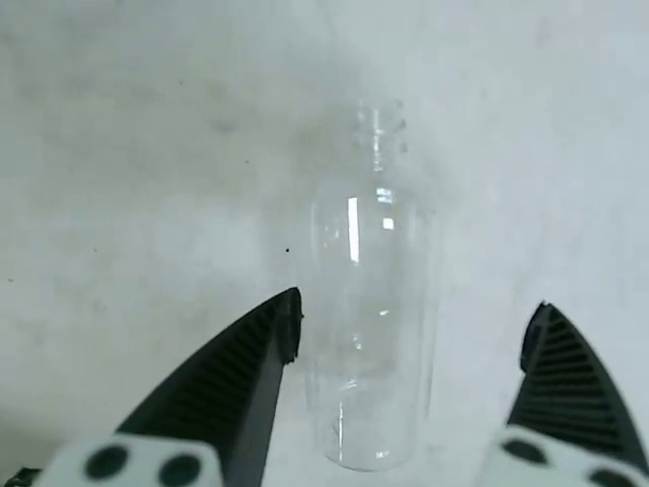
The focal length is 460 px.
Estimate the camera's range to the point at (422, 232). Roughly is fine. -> 157mm
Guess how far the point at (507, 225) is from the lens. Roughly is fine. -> 155mm
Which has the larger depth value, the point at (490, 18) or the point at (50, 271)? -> the point at (50, 271)
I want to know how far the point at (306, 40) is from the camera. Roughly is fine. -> 135mm
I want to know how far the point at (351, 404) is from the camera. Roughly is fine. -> 188mm
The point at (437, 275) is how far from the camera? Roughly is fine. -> 164mm
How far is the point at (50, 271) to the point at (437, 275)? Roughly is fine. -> 142mm
